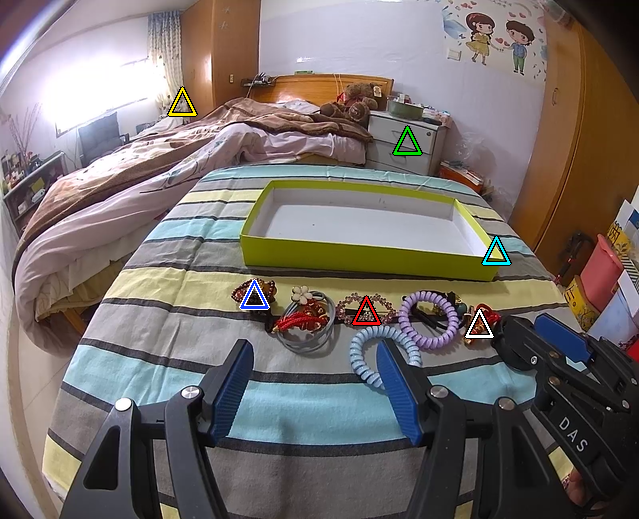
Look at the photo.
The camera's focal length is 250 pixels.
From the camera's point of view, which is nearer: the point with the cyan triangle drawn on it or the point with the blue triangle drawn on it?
the point with the blue triangle drawn on it
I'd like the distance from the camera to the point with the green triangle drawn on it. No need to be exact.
109 cm
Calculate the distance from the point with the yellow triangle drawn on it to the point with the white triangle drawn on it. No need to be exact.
303 cm
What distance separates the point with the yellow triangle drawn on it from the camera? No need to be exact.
184 cm
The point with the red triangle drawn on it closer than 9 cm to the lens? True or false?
false
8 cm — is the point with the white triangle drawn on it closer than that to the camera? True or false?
false
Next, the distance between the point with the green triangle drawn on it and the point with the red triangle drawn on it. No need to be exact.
127 cm
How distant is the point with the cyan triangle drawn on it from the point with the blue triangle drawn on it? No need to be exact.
26 cm
